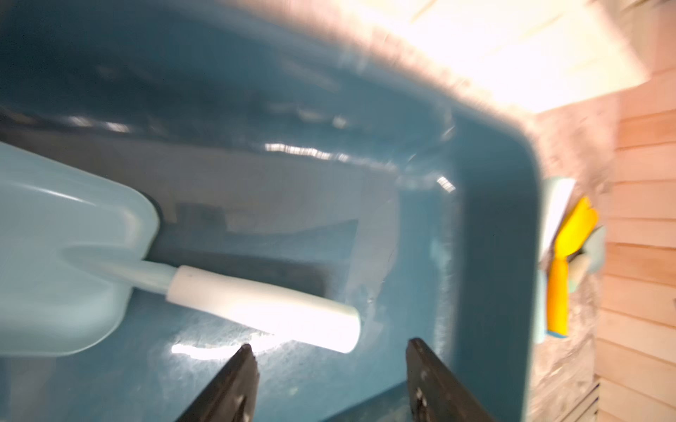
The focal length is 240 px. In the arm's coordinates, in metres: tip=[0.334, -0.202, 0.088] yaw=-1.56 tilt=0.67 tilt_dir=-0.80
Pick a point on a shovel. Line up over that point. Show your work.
Shovel: at (263, 303)
Where the gripper would land: (295, 311)
Offset right in the picture ≈ -0.016 m
Offset up in the picture ≈ 0.005 m
Picture right, in the arm's axes = (cos(yaw), sin(yaw)) = (cos(-1.56), sin(-1.56)) = (0.011, -1.000)
Picture up, in the arm's axes = (-sin(yaw), cos(yaw)) = (1.000, 0.011)
Move = offset right × picture right + offset up × picture up = -0.016 × (0.011, -1.000) + 0.005 × (1.000, 0.011) = (0.005, 0.016) m
Goal = tip + move = (0.334, -0.202) + (0.005, 0.016) = (0.339, -0.186) m
Length of the move = √(0.005² + 0.016²) = 0.017 m
Lined up before the move (within 0.02 m)? 0.017 < 0.02, so yes
